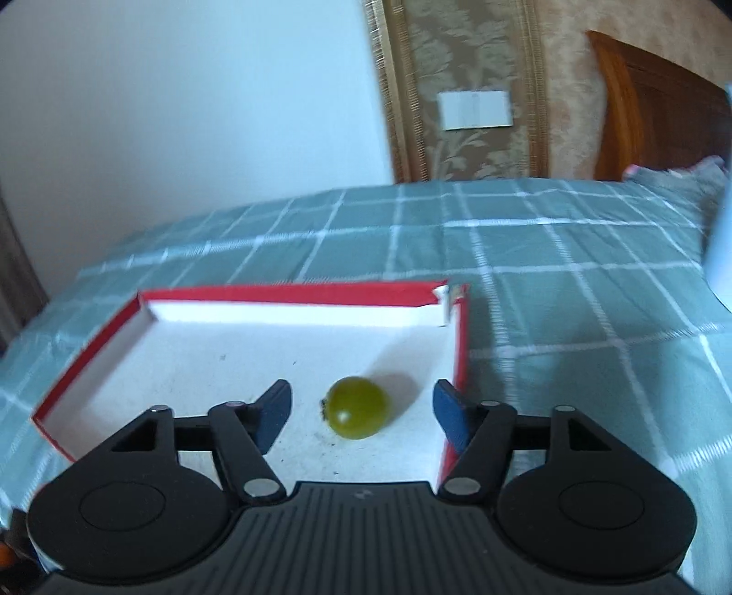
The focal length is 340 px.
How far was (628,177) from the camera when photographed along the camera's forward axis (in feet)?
2.06

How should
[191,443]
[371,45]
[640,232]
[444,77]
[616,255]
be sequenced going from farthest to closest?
[444,77], [371,45], [640,232], [616,255], [191,443]

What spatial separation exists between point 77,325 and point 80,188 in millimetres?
646

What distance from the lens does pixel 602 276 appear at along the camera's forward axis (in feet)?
0.84

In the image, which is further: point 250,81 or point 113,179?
point 113,179

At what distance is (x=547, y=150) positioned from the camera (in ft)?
2.41

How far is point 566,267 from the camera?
27.6 cm

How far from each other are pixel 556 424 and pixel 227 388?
0.21 metres

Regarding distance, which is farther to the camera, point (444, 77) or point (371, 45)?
point (444, 77)

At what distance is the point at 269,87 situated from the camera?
25.67 inches

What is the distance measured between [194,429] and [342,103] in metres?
0.79

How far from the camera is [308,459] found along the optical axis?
0.17 m

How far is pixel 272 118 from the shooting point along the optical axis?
695mm

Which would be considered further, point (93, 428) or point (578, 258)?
point (578, 258)

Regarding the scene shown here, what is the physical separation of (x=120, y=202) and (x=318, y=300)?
84.9 centimetres

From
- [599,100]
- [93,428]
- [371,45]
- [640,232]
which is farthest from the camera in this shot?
[599,100]

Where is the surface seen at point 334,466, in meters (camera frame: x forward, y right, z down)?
(0.167, -0.015, 0.085)

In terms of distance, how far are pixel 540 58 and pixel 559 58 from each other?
4.23 inches

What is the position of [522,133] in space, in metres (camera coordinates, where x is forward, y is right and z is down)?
(0.686, 0.386, -0.416)

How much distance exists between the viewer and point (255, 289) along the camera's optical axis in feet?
0.88

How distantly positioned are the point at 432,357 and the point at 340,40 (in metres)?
0.75

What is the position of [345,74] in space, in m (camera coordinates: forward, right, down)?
(0.657, -0.039, -0.530)

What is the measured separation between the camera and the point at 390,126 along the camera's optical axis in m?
0.65
